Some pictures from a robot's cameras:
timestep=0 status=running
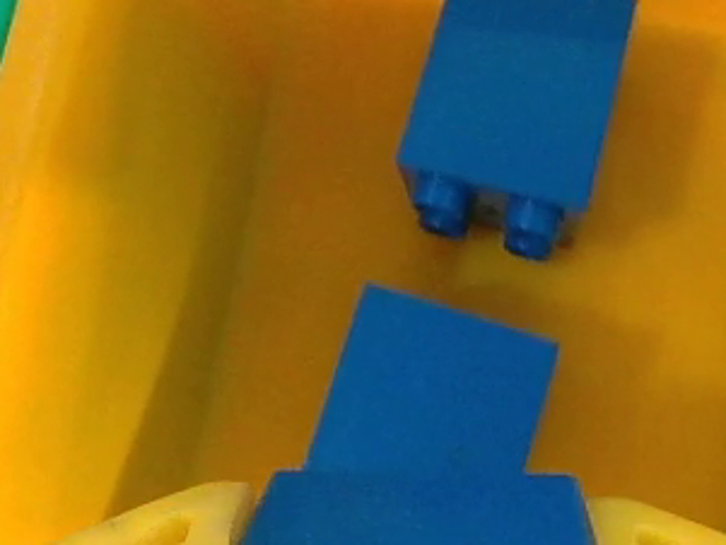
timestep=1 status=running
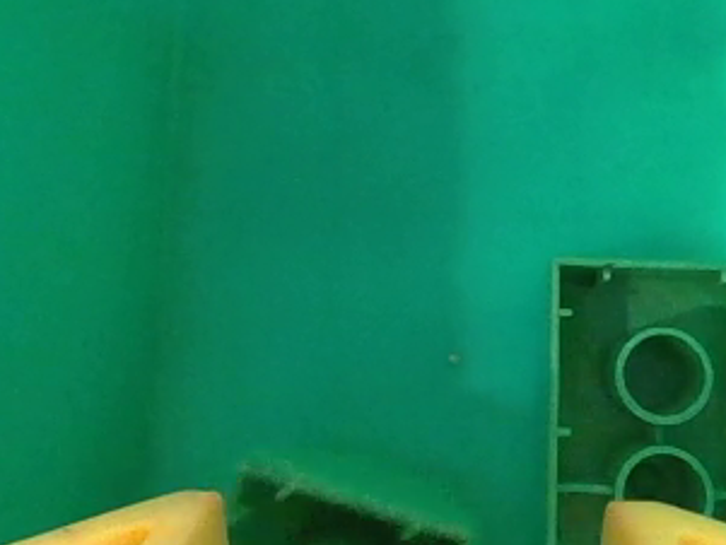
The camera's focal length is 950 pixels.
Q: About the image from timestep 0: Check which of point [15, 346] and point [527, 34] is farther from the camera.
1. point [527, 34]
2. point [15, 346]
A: 1
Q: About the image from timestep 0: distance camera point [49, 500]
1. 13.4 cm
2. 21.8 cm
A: 1
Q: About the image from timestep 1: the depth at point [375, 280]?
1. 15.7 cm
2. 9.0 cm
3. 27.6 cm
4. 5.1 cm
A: 1
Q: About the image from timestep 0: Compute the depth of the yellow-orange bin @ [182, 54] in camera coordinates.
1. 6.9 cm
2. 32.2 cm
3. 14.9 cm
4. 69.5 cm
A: 3
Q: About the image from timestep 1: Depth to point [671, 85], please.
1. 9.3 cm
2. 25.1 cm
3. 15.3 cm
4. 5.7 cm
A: 3
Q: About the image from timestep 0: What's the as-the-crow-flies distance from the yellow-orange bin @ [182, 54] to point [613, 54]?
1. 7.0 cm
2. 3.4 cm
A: 1
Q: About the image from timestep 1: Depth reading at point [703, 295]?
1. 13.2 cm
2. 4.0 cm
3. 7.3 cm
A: 1
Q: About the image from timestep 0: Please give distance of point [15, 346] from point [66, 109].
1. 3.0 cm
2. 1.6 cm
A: 1
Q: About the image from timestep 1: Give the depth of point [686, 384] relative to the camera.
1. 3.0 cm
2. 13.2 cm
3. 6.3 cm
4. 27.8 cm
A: 2
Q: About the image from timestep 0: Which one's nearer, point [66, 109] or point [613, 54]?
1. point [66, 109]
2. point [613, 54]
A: 1
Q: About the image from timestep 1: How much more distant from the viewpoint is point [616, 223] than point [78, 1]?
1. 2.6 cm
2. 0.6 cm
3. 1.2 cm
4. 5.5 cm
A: 1
